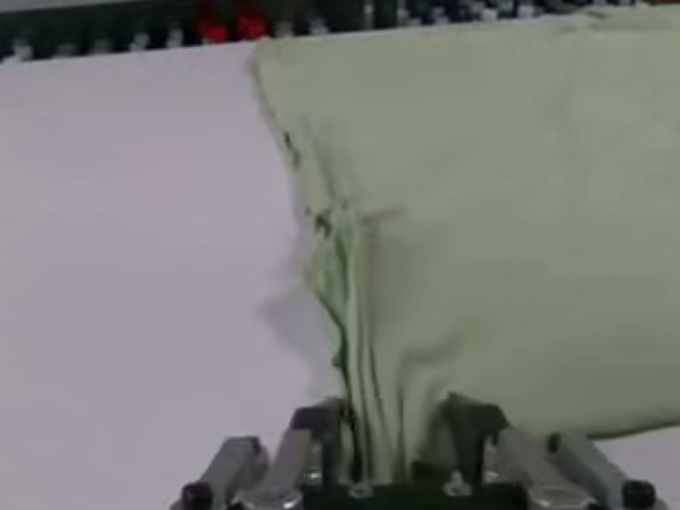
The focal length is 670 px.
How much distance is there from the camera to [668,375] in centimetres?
26.7

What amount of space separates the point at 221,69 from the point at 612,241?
362 millimetres

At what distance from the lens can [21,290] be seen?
326 millimetres

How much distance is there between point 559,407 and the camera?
0.258 metres

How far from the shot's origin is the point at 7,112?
50.3 centimetres

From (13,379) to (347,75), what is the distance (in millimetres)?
347

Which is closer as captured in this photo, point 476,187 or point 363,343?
point 363,343

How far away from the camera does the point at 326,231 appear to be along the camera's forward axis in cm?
33.4

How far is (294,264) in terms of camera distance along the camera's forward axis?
1.095 feet

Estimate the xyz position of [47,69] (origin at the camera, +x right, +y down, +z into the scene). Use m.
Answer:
(-0.248, -0.157, 0.572)

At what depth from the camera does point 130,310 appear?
0.310m

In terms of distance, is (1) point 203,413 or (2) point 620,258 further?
(2) point 620,258

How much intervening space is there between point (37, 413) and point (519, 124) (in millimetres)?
335

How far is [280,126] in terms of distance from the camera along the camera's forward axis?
458mm

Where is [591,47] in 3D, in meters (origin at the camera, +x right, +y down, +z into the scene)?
(0.212, -0.174, 0.557)

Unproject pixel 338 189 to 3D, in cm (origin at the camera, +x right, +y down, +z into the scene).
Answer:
(0.0, -3.7, 38.2)

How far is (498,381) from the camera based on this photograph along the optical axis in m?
0.266

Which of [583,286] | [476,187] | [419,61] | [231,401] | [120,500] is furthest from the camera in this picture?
[419,61]

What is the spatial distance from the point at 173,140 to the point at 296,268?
0.573 feet

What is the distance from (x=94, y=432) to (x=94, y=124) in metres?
0.290

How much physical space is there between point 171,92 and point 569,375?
384 mm

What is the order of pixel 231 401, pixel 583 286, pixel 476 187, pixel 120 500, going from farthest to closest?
pixel 476 187 → pixel 583 286 → pixel 231 401 → pixel 120 500
